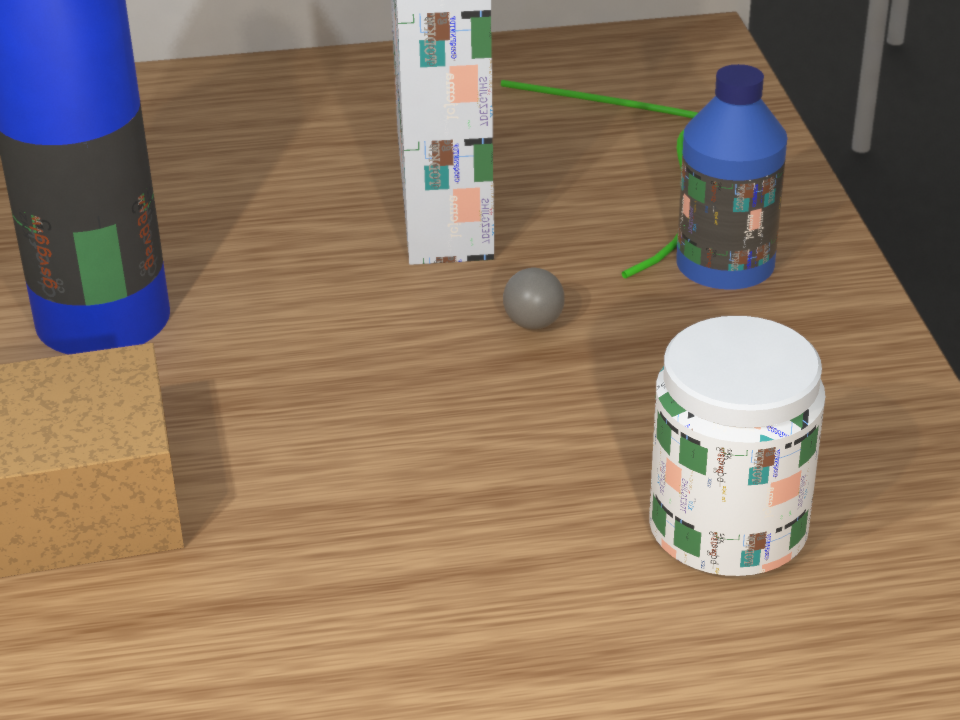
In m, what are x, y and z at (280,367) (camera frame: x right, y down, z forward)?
(-0.126, 0.005, 1.150)

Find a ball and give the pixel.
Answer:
(533,298)

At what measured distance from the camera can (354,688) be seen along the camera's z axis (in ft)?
3.052

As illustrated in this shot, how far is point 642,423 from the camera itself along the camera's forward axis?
1.099m

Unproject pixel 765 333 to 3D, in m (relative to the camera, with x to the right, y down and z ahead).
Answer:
(0.152, -0.014, 0.969)

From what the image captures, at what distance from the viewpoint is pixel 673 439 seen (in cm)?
95.2

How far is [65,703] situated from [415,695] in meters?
0.178

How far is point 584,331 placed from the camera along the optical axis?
117.5 centimetres

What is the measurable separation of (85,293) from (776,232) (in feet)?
1.476

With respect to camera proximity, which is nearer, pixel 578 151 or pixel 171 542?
pixel 171 542

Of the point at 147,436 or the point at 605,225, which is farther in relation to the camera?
the point at 605,225

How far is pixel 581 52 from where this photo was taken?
1.485 meters

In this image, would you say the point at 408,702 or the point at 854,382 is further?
the point at 854,382

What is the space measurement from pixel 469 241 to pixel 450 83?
121 millimetres

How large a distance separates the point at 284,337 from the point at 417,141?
0.504 ft

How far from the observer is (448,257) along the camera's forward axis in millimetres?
1238

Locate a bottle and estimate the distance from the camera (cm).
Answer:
(731, 185), 116.3 cm

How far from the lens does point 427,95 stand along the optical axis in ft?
3.816

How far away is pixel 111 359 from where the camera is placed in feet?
3.417
